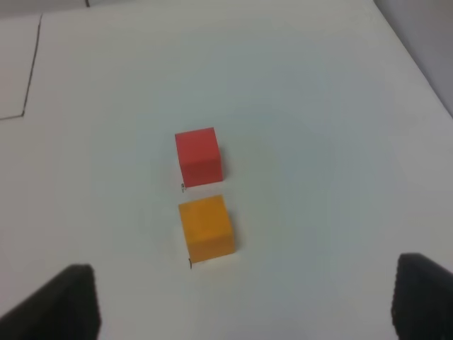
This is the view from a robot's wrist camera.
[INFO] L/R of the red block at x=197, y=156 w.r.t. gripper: left
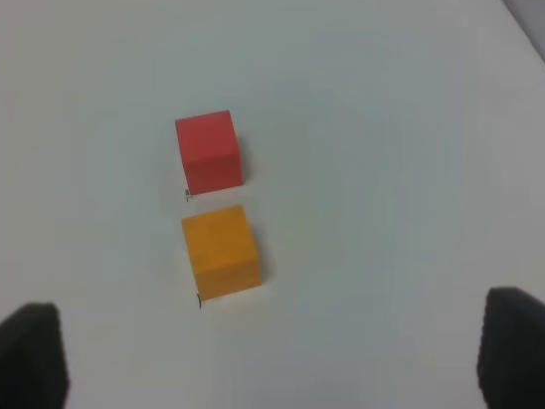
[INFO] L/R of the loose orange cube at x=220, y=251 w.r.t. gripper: left
